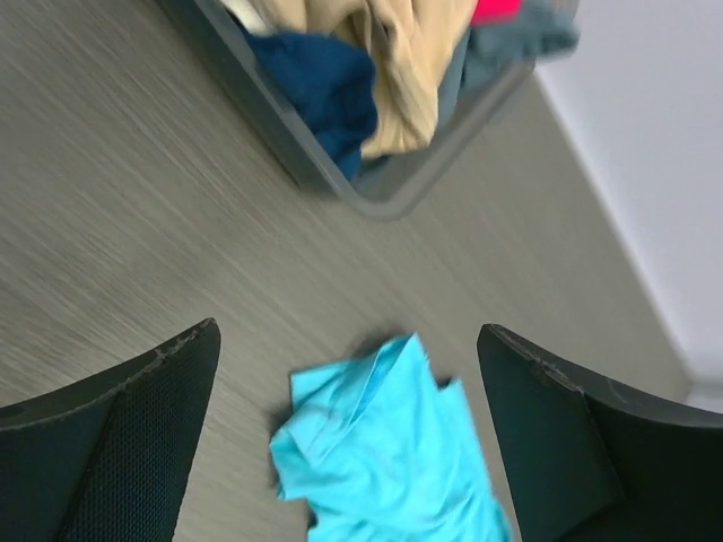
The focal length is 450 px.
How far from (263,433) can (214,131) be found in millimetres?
227

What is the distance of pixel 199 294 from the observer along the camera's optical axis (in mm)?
310

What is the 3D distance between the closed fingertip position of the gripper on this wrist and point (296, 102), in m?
0.171

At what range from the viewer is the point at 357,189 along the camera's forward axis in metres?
0.309

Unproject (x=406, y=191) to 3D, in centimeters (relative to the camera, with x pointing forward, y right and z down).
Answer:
(31.6, 3.1, -5.8)

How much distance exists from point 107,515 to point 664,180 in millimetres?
745

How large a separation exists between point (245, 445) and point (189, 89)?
26.0cm

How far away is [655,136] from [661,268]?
0.267 m

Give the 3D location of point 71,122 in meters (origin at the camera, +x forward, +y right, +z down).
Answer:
(0.267, -0.177, -0.092)

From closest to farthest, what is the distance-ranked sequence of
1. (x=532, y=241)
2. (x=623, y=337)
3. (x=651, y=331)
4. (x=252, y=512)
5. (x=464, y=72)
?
(x=252, y=512), (x=464, y=72), (x=532, y=241), (x=623, y=337), (x=651, y=331)

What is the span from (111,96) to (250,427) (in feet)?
0.806

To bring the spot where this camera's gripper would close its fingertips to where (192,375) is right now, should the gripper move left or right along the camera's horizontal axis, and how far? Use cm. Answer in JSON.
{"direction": "left", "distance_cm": 4.3}

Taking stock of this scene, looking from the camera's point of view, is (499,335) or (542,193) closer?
(499,335)

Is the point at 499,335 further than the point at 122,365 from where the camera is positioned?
Yes

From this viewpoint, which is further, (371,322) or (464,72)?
(371,322)

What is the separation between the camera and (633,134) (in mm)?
597

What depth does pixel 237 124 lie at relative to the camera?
0.331 meters

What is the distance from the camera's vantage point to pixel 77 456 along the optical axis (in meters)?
0.071

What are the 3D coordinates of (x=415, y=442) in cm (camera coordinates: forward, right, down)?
(42.9, 5.1, 16.4)

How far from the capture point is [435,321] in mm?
452

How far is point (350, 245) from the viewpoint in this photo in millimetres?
391

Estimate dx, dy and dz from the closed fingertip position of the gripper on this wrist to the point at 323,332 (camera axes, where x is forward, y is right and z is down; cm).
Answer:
(22.2, -2.9, 3.1)

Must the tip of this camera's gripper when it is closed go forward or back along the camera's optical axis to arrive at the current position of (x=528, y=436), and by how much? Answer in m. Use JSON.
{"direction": "back", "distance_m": 0.043}

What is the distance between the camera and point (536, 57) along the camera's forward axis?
0.342 metres

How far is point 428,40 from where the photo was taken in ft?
0.881

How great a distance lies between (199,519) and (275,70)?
30.1 centimetres

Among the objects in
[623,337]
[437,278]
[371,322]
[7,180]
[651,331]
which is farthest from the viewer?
[651,331]
